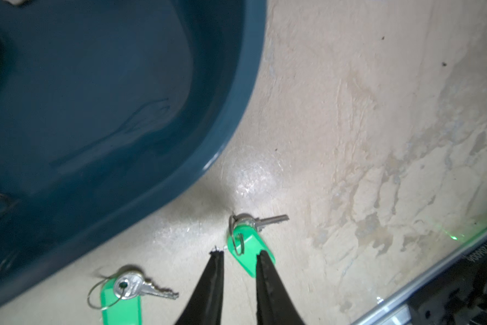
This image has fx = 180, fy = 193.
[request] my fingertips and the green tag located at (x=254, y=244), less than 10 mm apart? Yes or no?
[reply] No
